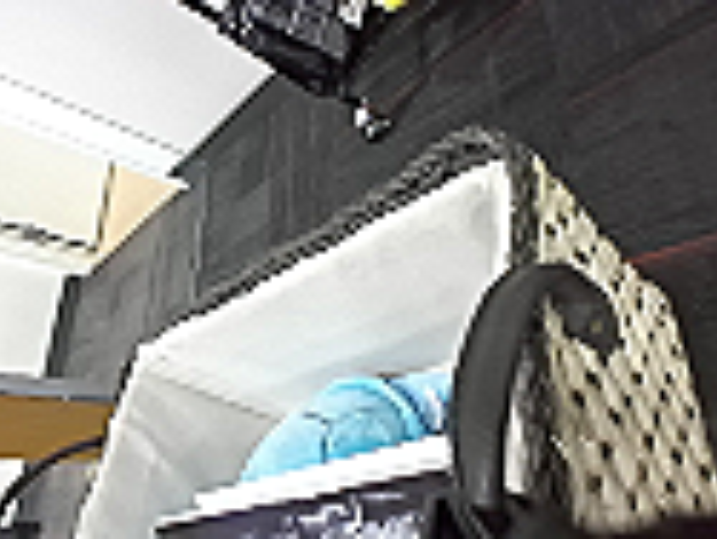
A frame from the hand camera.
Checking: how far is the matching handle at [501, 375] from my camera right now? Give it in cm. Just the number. 14.5
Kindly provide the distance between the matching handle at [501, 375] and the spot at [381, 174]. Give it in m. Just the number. 1.143
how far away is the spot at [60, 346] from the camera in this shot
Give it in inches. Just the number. 118.5
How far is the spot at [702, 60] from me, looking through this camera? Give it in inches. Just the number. 28.7
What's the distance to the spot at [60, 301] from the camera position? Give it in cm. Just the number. 306.2
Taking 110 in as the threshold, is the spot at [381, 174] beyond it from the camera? Nope
